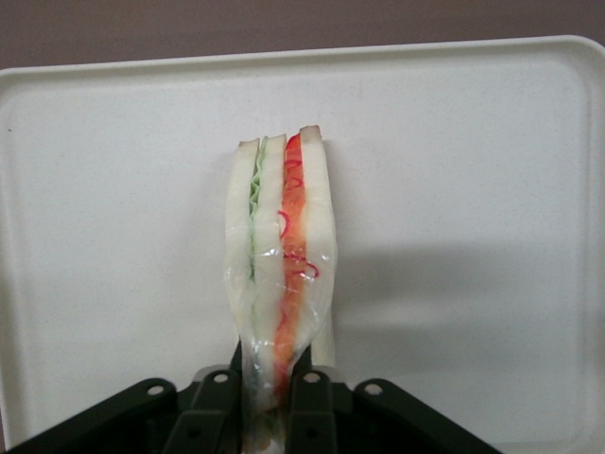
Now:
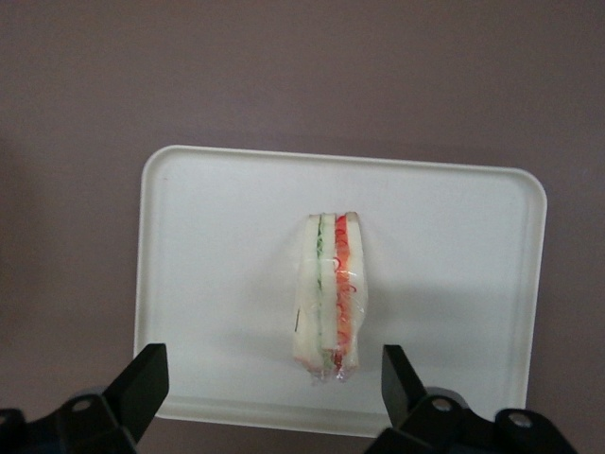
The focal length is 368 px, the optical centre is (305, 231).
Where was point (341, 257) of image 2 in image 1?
[291, 210]
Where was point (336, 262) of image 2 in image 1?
[281, 221]
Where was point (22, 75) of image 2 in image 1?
out of view
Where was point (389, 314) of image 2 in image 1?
[388, 296]
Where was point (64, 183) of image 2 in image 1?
out of view
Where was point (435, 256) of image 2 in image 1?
[449, 197]
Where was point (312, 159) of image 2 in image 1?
[236, 65]
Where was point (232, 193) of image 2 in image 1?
[117, 136]
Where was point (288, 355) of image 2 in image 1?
hidden
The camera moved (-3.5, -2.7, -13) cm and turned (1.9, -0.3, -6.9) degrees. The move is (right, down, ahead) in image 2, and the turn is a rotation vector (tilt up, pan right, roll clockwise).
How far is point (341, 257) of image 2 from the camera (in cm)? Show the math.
Same point in image 1: (291, 210)
Lens distortion: small
With the camera's turn undone = (291, 210) rotated by (-1.9, 0.3, 6.9) degrees = (295, 221)
Parallax in x = 295 - 341 = -46 px
Pixels from centre = 295 - 305 = -10 px
Depth = (focal length * move right - pixels from centre * move ahead) / parallax = (368 * (-3.5) - (-10) * (-13)) / (-46) = (-1288 - 130) / (-46) = -1418 / (-46) = 30.8 cm
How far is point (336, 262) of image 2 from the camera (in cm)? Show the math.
Same point in image 1: (281, 221)
Lens distortion: small
With the camera's turn undone = (281, 221) rotated by (-1.9, 0.3, 6.9) degrees = (284, 230)
Parallax in x = 284 - 336 = -52 px
Pixels from centre = 284 - 305 = -21 px
Depth = (focal length * move right - pixels from centre * move ahead) / parallax = (368 * (-3.5) - (-21) * (-13)) / (-52) = (-1288 - 273) / (-52) = -1561 / (-52) = 30.0 cm
